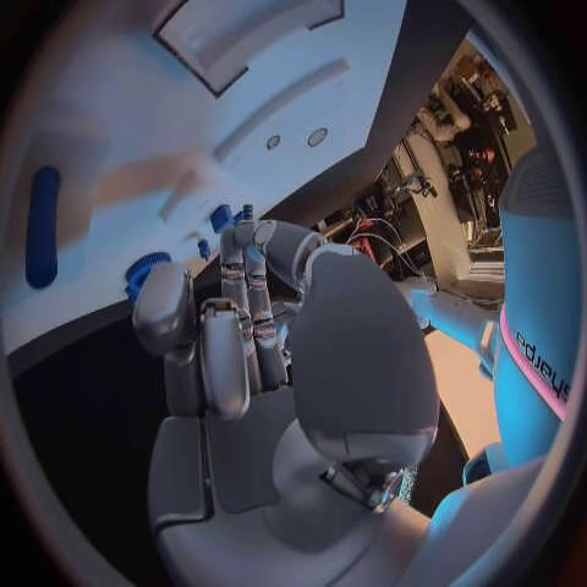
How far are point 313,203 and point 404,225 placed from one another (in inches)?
50.75

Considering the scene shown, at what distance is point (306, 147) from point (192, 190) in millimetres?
116

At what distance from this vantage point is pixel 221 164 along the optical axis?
0.111 m

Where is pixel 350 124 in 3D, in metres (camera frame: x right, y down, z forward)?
(0.067, -0.150, 0.140)

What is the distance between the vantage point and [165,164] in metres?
0.078

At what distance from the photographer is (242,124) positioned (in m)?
0.089

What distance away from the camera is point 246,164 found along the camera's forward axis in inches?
4.97

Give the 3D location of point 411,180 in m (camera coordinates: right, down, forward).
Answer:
(1.007, -0.745, 1.026)

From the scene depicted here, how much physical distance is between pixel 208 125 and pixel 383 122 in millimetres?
231

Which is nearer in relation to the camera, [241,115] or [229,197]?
[241,115]

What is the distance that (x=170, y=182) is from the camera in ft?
0.306

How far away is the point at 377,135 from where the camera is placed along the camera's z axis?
190 mm

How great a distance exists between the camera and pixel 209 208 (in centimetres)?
15.1

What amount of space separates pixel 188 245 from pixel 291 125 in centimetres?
17.0

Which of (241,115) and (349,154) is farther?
(349,154)

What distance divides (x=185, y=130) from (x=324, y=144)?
149 mm

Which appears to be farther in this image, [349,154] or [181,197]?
[349,154]

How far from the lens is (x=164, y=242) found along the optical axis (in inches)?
5.87

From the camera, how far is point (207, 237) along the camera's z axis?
0.207 meters

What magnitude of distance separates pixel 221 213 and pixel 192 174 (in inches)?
2.20

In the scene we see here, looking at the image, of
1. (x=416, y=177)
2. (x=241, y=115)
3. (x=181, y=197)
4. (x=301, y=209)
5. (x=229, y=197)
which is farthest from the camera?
(x=416, y=177)

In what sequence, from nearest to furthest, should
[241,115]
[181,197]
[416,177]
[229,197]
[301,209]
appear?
[241,115], [181,197], [229,197], [301,209], [416,177]

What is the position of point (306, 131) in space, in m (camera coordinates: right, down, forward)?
(0.015, -0.117, 0.122)
